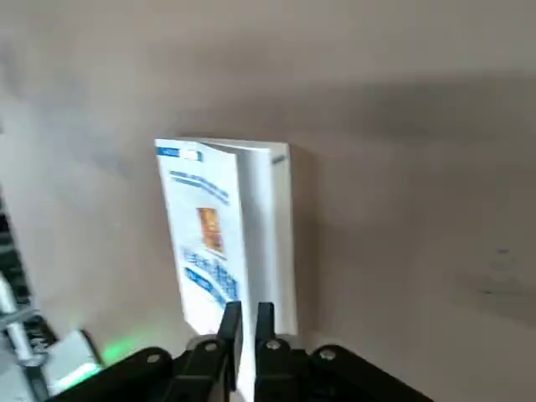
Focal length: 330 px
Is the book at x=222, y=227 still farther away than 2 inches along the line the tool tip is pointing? yes
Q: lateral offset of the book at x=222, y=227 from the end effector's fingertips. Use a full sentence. In the left-right direction, the book at x=222, y=227 is displaced from the claw by 1.3 inches left.
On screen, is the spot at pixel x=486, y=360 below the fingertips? Yes.
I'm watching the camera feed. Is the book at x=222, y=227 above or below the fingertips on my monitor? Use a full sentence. The book at x=222, y=227 appears above the fingertips in the shot.
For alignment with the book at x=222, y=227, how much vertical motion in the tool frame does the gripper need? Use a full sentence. According to the wrist camera, the book at x=222, y=227 sits relative to the claw's center line at 0.7 inches up.
